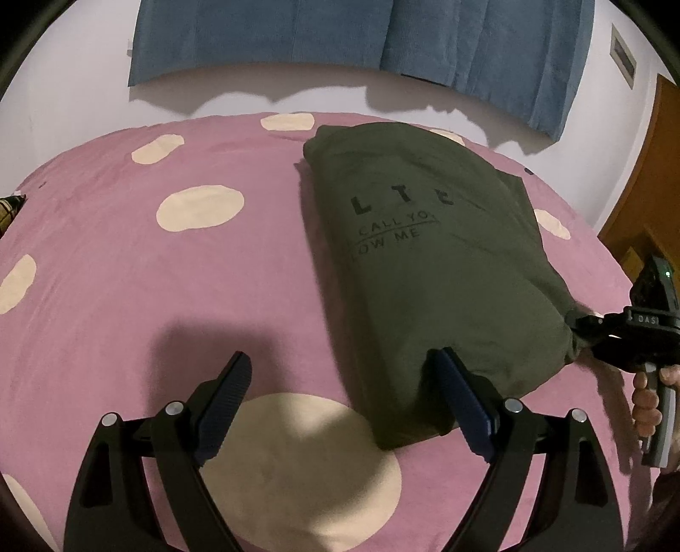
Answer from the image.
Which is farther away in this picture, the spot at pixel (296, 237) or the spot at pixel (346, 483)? The spot at pixel (296, 237) is the more distant one.
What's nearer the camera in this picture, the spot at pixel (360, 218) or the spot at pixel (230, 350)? The spot at pixel (230, 350), by the look of it.
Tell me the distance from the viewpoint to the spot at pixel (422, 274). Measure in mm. That's 139 mm.
